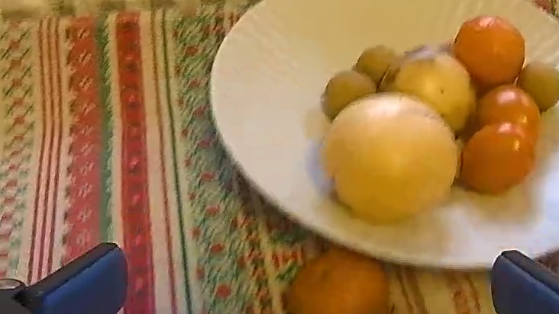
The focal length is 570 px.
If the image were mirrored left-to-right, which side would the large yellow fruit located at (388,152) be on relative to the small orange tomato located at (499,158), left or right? Right.
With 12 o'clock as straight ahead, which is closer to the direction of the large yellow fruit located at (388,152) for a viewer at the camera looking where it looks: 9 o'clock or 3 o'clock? 3 o'clock.
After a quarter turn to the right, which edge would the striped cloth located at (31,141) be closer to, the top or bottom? Top.
